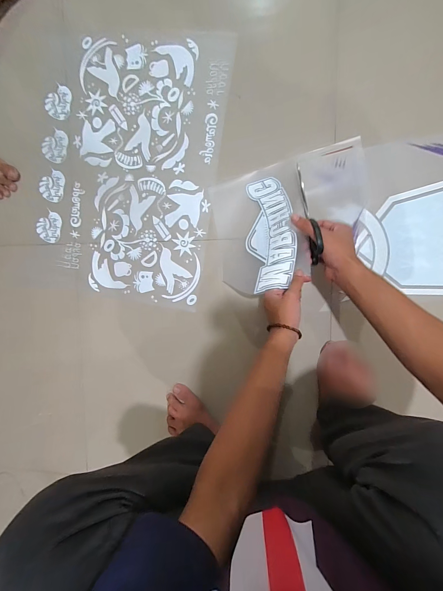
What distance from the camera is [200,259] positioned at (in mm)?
611

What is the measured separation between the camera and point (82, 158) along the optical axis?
0.62 meters

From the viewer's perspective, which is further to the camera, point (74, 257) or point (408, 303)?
point (74, 257)

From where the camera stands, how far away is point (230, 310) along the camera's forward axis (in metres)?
0.60

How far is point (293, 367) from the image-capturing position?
595mm

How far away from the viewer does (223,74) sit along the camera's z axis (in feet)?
1.87

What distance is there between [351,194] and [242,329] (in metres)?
0.36

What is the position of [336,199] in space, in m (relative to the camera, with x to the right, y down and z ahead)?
(0.237, -0.198, 0.550)

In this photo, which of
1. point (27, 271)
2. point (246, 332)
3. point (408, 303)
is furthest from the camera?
point (27, 271)

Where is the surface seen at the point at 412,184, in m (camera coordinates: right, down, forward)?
(0.386, -0.225, 0.539)

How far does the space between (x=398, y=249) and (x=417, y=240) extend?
0.04 metres

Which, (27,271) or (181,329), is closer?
(181,329)

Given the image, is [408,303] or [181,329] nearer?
[408,303]

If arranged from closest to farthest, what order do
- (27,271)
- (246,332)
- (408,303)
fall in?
(408,303) < (246,332) < (27,271)

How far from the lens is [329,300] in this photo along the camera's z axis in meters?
0.58

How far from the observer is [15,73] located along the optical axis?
630 millimetres

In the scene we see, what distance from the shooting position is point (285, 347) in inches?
16.78

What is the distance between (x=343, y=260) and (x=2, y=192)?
2.587 ft

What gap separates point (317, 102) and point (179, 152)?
314 millimetres

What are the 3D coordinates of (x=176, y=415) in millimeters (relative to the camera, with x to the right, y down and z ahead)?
(-106, 282, 626)

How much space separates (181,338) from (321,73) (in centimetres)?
64.0

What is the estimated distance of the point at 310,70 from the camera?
556mm

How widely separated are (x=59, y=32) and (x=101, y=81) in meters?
0.16
